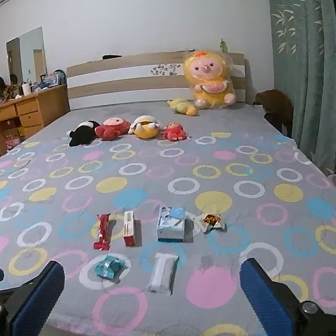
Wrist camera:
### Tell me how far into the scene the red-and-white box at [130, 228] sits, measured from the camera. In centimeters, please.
53.0 centimeters

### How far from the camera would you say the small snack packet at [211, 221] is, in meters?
0.549 meters

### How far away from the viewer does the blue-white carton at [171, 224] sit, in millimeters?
519 millimeters

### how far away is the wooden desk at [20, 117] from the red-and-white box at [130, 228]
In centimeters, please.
202.4 centimeters

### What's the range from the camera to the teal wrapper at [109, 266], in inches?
17.1 inches

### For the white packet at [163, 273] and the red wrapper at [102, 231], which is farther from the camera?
the red wrapper

